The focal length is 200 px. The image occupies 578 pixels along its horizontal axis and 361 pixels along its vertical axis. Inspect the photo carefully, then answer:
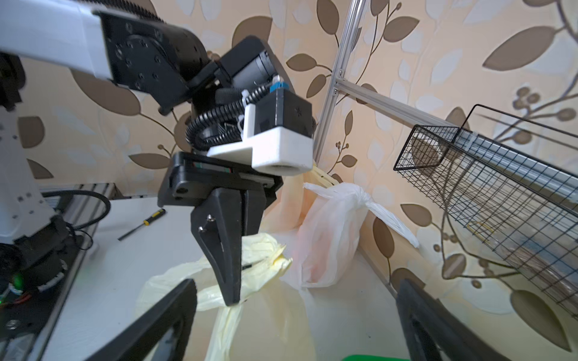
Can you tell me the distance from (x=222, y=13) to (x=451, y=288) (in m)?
0.874

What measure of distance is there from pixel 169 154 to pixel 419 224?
0.795 m

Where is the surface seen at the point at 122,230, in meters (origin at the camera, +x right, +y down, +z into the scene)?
(-0.473, 0.138, 0.556)

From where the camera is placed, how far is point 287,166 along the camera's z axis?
12.6 centimetres

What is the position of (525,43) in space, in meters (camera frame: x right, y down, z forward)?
(0.403, -0.216, 0.350)

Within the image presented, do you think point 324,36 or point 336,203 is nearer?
point 336,203

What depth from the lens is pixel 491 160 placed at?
0.382 m

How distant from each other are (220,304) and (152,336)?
0.098m

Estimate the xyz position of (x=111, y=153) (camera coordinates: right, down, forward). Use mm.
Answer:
(-571, -67, 633)

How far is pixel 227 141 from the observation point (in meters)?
0.167

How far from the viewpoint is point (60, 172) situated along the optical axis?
0.611 meters

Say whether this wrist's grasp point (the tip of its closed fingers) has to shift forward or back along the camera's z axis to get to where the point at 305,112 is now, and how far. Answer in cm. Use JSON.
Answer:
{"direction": "forward", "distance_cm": 4.3}

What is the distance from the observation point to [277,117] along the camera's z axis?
12.3 cm

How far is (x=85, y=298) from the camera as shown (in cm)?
41.3

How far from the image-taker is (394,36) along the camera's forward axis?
22.57 inches

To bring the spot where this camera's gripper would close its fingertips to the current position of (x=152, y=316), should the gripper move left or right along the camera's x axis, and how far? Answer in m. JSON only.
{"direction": "left", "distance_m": 0.051}

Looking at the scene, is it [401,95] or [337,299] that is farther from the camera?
[401,95]

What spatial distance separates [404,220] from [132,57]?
2.057ft

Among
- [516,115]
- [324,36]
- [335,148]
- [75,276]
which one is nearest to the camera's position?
[516,115]

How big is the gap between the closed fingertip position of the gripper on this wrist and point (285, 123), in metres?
0.086

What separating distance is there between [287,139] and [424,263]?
22.26 inches

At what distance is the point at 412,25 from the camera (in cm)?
52.7

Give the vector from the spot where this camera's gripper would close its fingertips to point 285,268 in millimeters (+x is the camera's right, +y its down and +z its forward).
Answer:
(-6, 8, 43)

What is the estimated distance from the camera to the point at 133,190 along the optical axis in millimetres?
712

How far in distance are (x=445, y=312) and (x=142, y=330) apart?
10.6 centimetres

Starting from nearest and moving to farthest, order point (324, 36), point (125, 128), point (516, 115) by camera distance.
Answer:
point (516, 115), point (125, 128), point (324, 36)

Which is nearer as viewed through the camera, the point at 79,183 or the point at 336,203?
the point at 336,203
